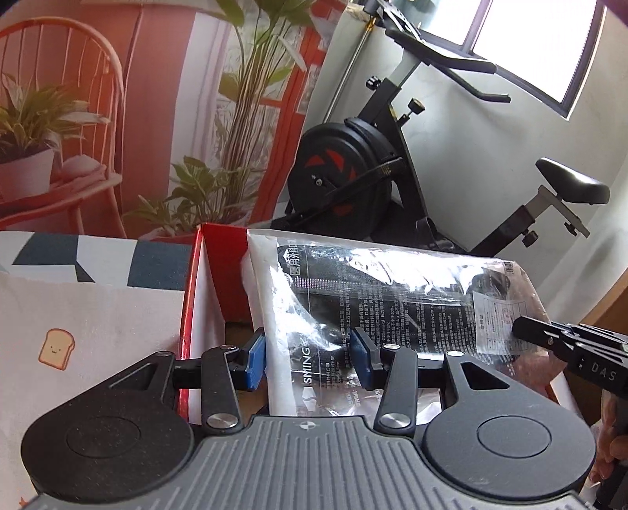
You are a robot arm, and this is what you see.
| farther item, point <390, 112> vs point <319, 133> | point <319, 133> |
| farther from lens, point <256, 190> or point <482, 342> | point <256, 190> |
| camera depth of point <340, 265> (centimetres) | 18.4 |
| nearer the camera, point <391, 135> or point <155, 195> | point <155, 195> |
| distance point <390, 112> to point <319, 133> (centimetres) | 30.5 |
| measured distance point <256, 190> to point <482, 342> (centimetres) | 76.0 |
